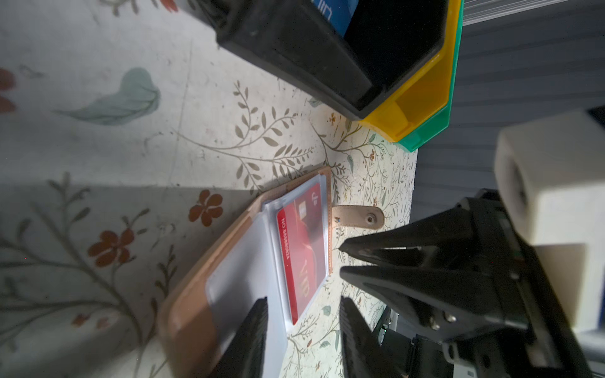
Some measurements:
In the photo, does the blue credit card at (339, 19) need to be moved right or left to come in line with the stationary gripper? -> left
Going straight, would the gripper go more than 2 centimetres wide of the red VIP credit card at (299, 217)? (yes/no) -> no
If someone slid the red VIP credit card at (299, 217) over to the blue credit card at (339, 19), would it travel up or down in the frame? -> up
